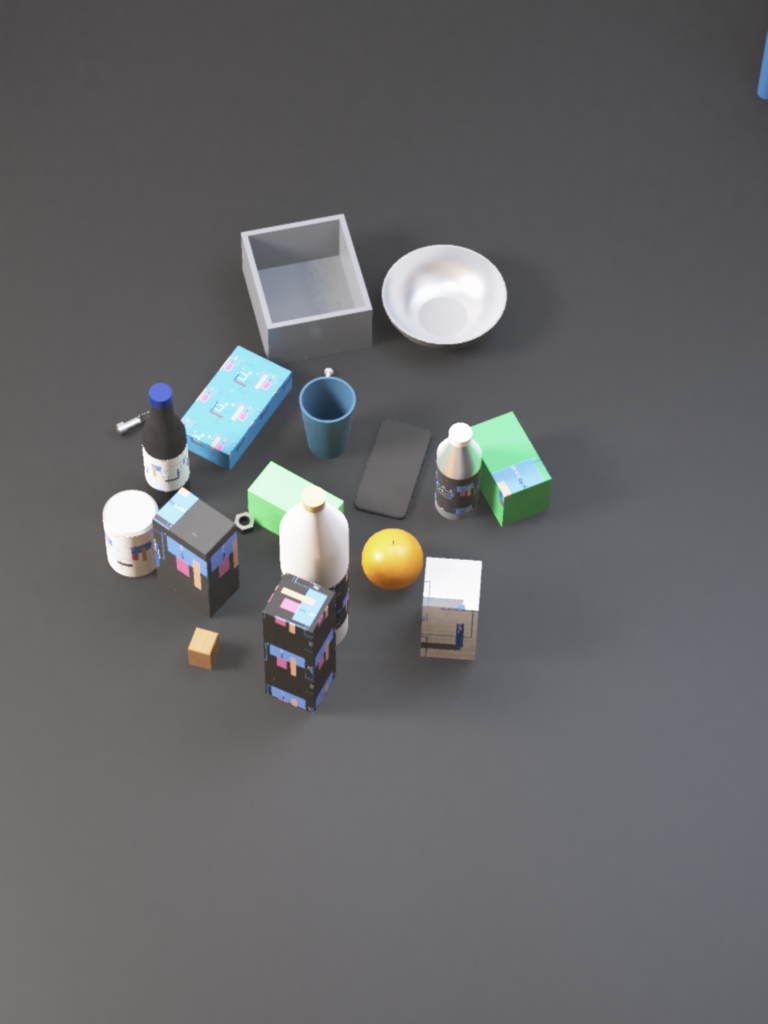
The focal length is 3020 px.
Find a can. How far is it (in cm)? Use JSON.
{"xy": [130, 532], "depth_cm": 400.5}
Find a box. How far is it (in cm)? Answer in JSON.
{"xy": [450, 608], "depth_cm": 392.4}
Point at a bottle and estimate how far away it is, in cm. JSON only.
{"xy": [164, 448], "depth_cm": 404.1}
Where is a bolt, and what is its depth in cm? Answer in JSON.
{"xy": [131, 424], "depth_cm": 421.7}
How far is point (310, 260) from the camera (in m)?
4.393
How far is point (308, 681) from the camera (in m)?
3.917
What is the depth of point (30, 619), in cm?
405.8
